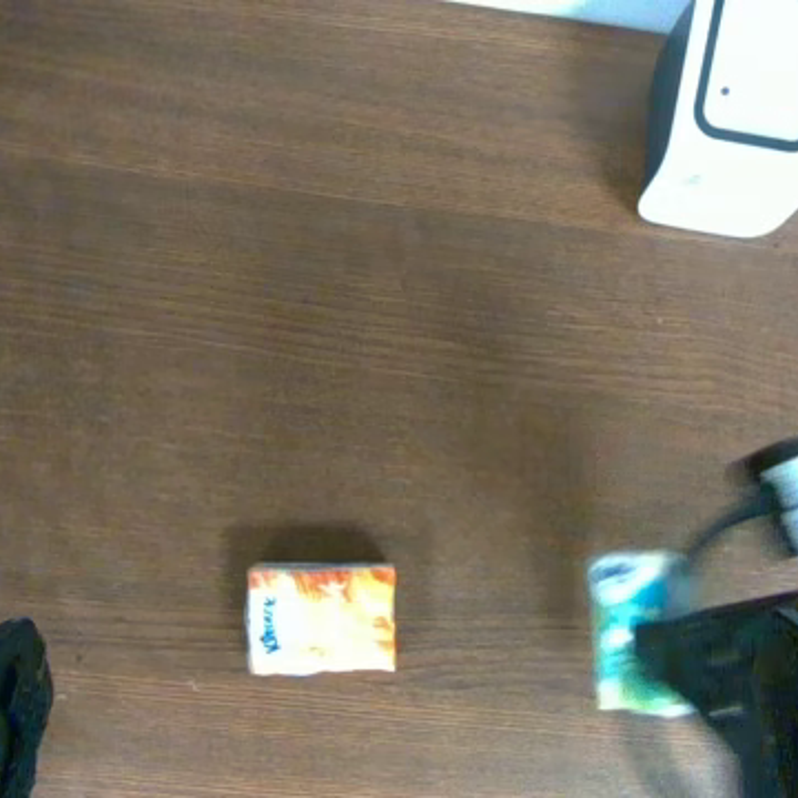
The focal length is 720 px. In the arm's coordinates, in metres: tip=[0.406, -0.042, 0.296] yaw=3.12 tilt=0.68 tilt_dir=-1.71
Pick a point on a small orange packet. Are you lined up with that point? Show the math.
Small orange packet: at (320, 619)
Spot straight below the gripper: (356, 588)
Error right in the image ≈ -0.018 m
Error up in the image ≈ -0.015 m
Image right, in the arm's axes = (cos(yaw), sin(yaw)) = (cos(3.12), sin(3.12)) = (-1.000, 0.022)
Image up, in the arm's axes = (-sin(yaw), cos(yaw)) = (-0.022, -1.000)
Move = error right × image right + error up × image up = -0.018 × (-1.000, 0.022) + (-0.015) × (-0.022, -1.000) = (0.018, 0.015) m
Target = tip + move = (0.406, -0.042) + (0.018, 0.015) = (0.424, -0.027) m
Length of the move = √(0.018² + 0.015²) = 0.023 m
Lined up (within 0.02 m)? 0.023 ≥ 0.02, so no
